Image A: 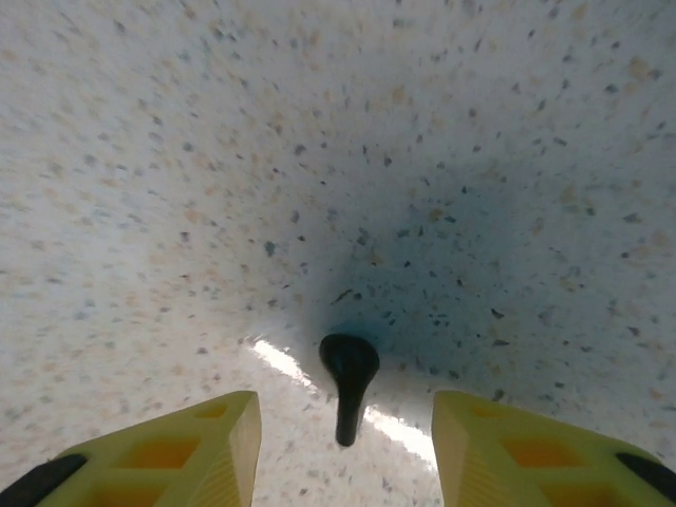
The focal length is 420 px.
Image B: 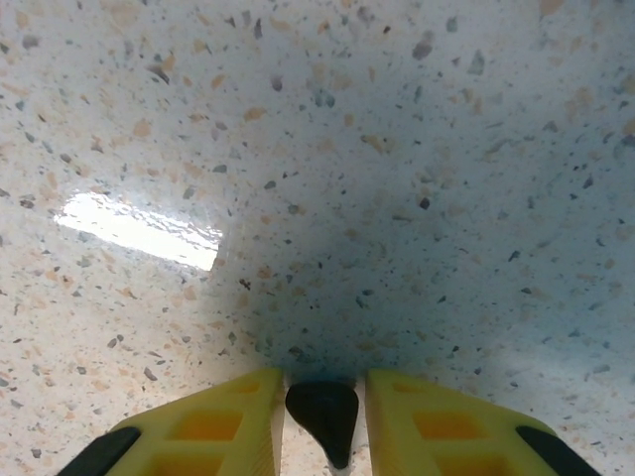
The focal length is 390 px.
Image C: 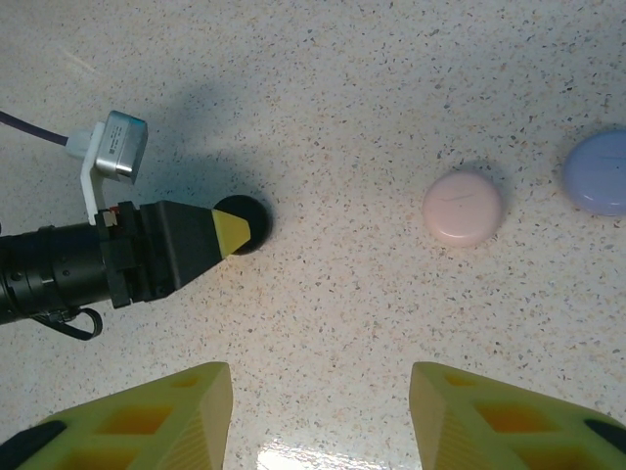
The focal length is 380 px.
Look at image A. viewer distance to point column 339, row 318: 0.12 metres
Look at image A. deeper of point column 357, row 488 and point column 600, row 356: Point column 357, row 488
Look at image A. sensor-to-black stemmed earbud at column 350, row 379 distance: 0.11 metres
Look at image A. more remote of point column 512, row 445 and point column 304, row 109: Point column 304, row 109
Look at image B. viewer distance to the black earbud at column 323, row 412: 0.09 metres
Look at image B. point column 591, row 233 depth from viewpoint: 0.08 metres
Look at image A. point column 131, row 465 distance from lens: 0.07 metres
